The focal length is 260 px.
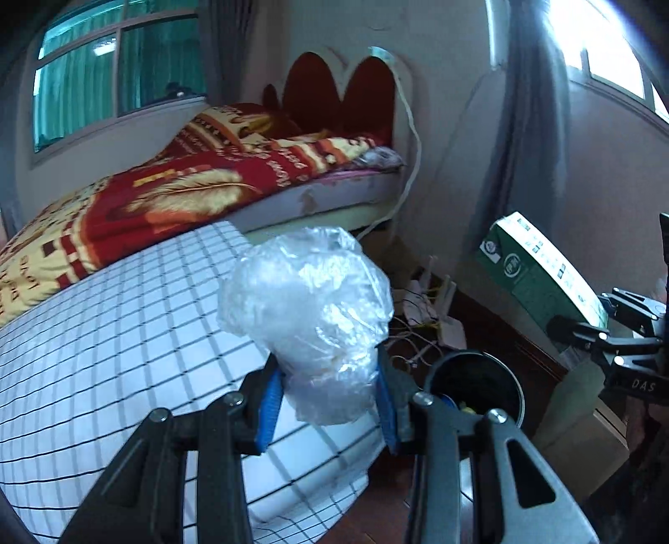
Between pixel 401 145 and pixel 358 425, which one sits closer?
pixel 358 425

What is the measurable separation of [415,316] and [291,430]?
78.8cm

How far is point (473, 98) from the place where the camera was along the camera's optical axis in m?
0.565

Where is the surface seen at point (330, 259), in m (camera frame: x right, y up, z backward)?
(0.001, 0.010, -0.093)

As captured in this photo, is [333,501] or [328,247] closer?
[328,247]

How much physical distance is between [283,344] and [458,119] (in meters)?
0.948

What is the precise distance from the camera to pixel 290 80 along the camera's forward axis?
1214 mm

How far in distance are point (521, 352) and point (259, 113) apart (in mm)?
1742

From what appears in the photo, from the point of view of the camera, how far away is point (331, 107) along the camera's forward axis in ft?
3.405

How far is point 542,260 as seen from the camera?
131mm

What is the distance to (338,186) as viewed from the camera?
0.762 meters

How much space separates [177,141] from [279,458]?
1.802 metres

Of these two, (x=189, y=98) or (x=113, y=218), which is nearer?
(x=113, y=218)

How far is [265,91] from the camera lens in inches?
59.01

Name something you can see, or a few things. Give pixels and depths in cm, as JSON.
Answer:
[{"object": "trash bin", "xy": [481, 389], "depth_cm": 50.6}, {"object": "bed", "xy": [188, 188], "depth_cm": 52.9}, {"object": "checked cloth", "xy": [126, 335], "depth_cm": 26.8}, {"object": "crumpled plastic bag", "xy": [310, 318], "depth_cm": 8.6}]

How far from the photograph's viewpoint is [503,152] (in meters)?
0.477

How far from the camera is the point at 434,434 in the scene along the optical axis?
56mm

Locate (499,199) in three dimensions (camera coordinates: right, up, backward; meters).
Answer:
(0.474, 0.235, -0.550)
